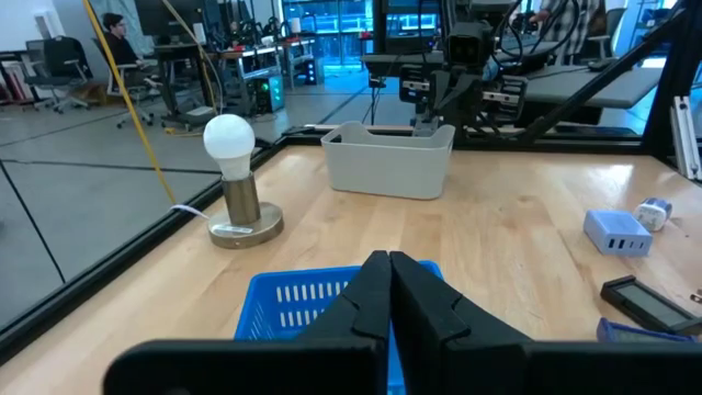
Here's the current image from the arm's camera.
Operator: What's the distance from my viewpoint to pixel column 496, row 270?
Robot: 37.8 cm
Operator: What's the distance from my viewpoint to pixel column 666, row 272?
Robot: 36.1 cm
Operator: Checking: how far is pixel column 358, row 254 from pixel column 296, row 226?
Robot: 10.9 cm
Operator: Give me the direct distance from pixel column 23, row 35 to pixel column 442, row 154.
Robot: 651.0 cm
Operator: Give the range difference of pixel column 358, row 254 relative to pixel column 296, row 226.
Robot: -6.5 cm
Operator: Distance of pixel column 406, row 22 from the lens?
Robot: 109.1 cm
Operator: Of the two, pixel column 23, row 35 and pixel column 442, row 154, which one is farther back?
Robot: pixel column 23, row 35
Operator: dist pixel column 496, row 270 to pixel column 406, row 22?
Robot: 94.8 cm
